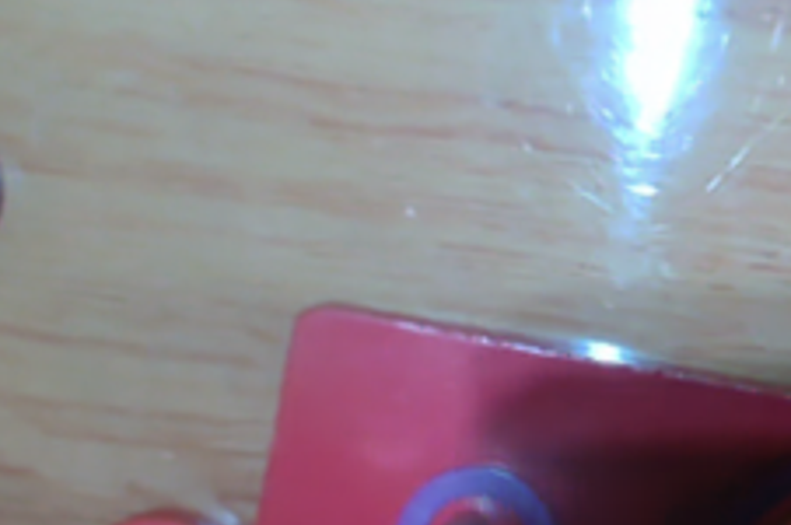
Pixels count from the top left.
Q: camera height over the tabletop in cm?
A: Approximately 24.1 cm
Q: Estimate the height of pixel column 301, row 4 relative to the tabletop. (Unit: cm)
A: Approximately 0.0 cm
